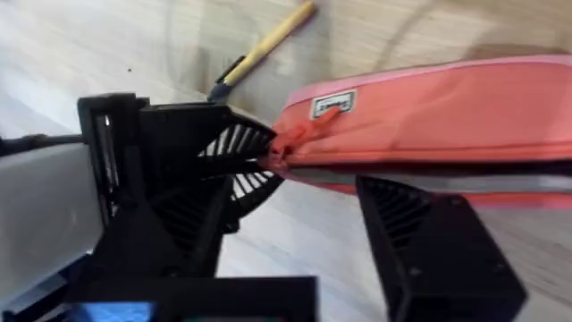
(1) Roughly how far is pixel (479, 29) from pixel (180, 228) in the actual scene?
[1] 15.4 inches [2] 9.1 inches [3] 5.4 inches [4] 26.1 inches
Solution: [2]
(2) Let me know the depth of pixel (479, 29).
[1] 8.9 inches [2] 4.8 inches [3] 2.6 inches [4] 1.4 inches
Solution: [1]
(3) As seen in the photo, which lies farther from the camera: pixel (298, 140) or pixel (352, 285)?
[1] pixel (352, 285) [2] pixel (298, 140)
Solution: [1]
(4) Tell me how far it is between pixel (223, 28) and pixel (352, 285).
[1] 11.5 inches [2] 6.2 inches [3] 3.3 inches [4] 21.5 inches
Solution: [1]
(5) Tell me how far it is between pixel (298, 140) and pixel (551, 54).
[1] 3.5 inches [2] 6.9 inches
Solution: [2]
